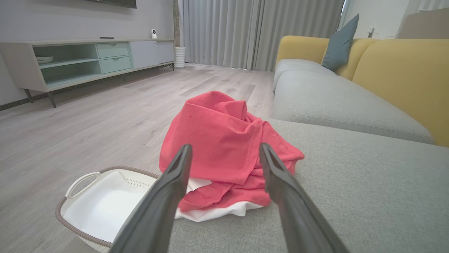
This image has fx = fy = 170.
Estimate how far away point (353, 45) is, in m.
1.533
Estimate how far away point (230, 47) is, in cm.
363.0
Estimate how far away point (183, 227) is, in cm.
22.4
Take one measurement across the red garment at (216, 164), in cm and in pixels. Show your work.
Actual size ≈ 19.7 cm
Opposite edges: (180, 210), (256, 117)
Apparent size = sqrt((256 - 180)^2 + (210 - 117)^2) = 120 px
